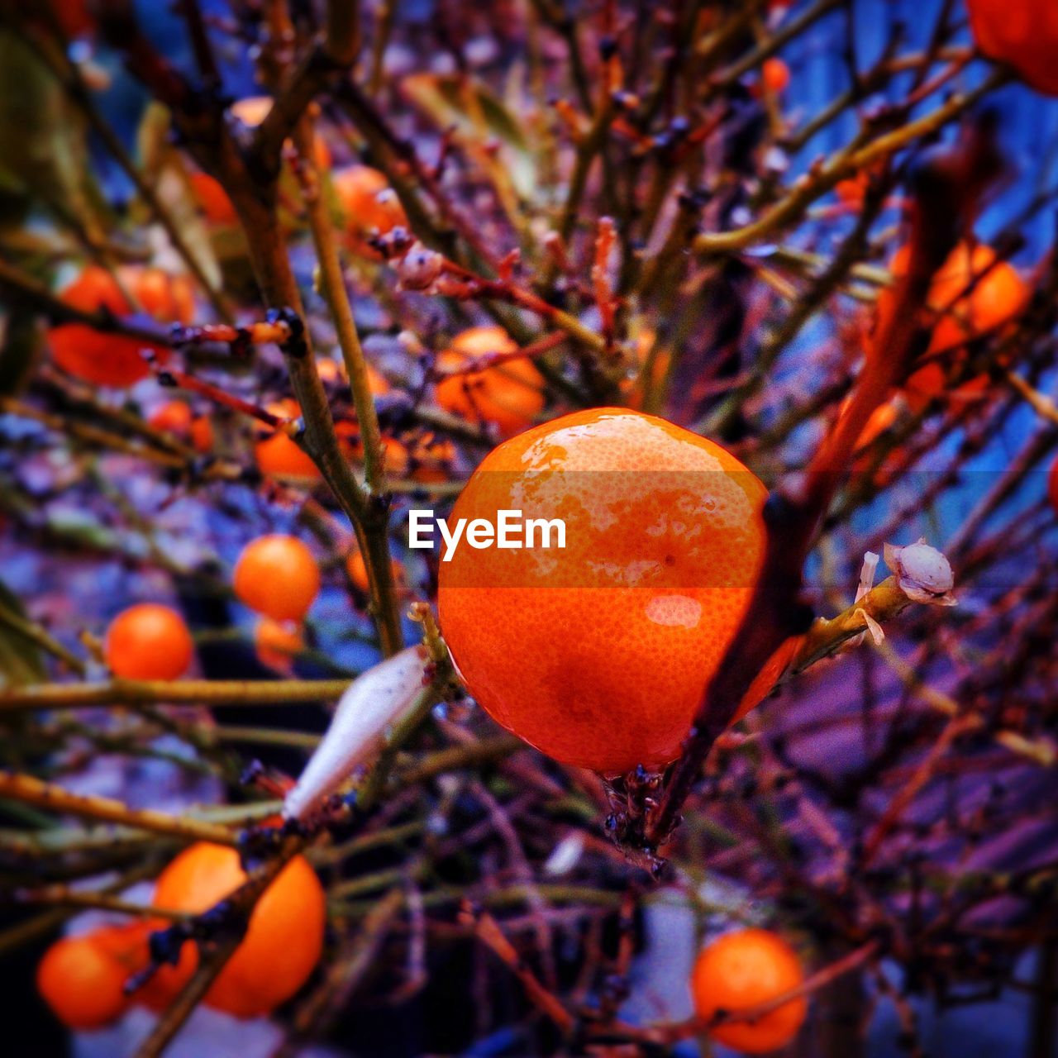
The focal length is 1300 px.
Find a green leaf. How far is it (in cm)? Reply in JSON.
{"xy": [475, 121], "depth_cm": 35.3}
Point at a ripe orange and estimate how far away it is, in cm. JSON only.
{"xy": [607, 586], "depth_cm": 14.1}
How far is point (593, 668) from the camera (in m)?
0.14
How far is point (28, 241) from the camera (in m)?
0.35
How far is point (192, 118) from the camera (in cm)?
13.1
